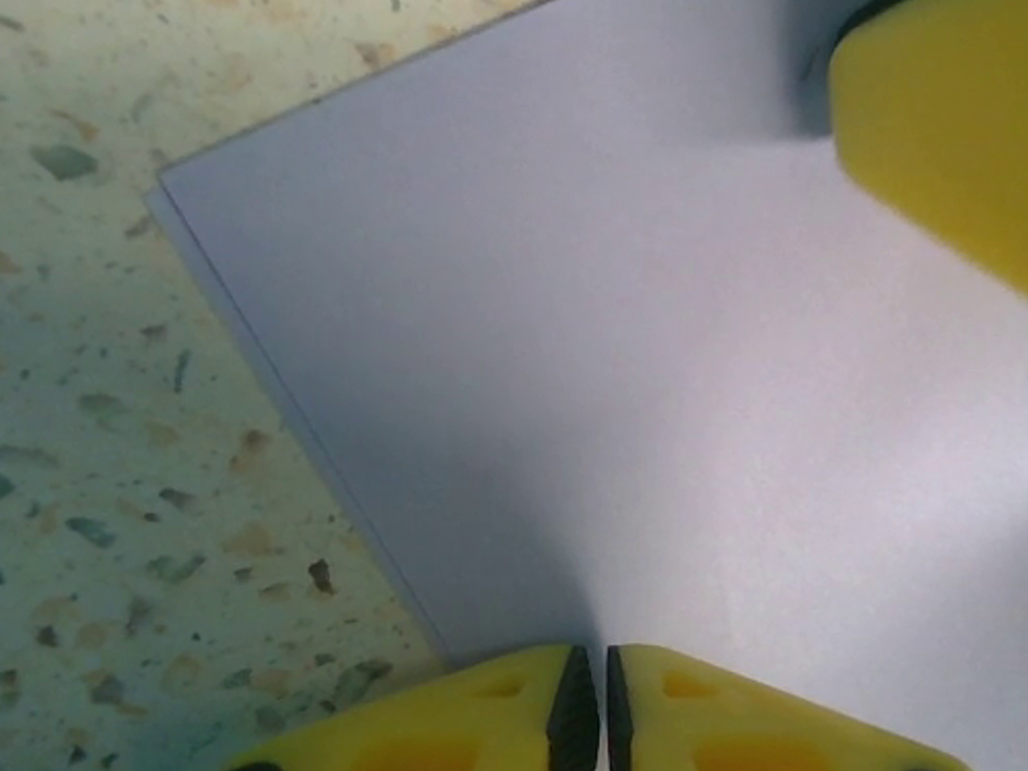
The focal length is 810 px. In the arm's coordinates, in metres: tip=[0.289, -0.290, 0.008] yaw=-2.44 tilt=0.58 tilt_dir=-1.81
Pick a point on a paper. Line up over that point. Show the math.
Paper: at (627, 380)
Spot straight below the gripper: (589, 683)
Offset right in the image ≈ 0.003 m
Offset up in the image ≈ 0.035 m
Image right, in the arm's axes = (cos(yaw), sin(yaw)) = (cos(-2.44), sin(-2.44)) = (-0.764, -0.645)
Image up, in the arm's axes = (-sin(yaw), cos(yaw)) = (0.645, -0.764)
Move = offset right · image right + offset up · image up = 0.003 · (-0.764, -0.645) + 0.035 · (0.645, -0.764) = (0.020, -0.029) m
Target = tip + move = (0.289, -0.290) + (0.020, -0.029) = (0.309, -0.319) m
Length of the move = √(0.020² + (-0.029)²) = 0.035 m
Lined up before the move (within 0.02 m)? 0.035 ≥ 0.02, so no
